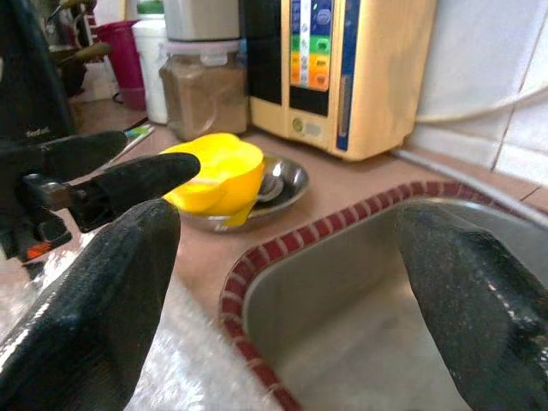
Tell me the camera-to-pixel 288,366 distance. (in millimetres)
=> 355 mm
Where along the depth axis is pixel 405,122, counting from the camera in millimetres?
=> 451 mm
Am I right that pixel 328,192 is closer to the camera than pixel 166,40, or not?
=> yes
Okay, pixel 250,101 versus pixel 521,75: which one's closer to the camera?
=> pixel 521,75
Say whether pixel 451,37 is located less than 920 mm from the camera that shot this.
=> yes
